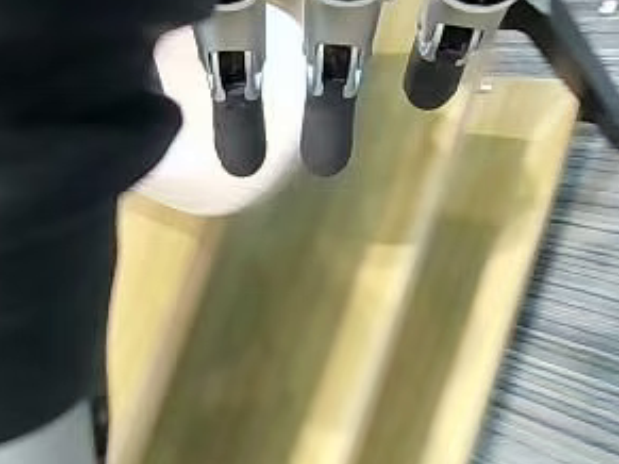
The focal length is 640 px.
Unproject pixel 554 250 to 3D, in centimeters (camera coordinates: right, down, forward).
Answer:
(22.5, 1.5, 60.5)

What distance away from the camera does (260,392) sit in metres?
0.439

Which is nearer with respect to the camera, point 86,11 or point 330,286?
point 86,11

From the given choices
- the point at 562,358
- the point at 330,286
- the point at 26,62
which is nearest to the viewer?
the point at 26,62

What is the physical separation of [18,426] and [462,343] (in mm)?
518

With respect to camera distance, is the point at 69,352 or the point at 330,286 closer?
the point at 69,352

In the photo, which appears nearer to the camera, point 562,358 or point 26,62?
point 26,62

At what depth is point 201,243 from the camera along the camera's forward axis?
0.905ft

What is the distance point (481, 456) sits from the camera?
0.605m

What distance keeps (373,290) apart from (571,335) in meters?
0.259

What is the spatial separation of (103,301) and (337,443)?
1.209ft

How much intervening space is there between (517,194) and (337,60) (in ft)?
1.446

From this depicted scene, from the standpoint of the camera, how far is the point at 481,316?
539 millimetres

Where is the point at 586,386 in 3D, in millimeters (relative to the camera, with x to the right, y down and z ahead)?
(234, 129, 564)

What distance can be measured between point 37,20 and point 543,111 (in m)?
0.547

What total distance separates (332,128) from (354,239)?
0.883 ft

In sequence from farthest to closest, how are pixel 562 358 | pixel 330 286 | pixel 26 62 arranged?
pixel 562 358
pixel 330 286
pixel 26 62

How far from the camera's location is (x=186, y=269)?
27.7cm

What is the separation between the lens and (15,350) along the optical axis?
51 millimetres

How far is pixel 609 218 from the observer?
1.905ft

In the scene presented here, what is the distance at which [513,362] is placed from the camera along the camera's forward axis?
1.990 ft

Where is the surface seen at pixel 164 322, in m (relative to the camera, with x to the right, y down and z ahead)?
(-0.062, 0.038, 0.278)

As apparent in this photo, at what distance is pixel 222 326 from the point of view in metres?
0.467
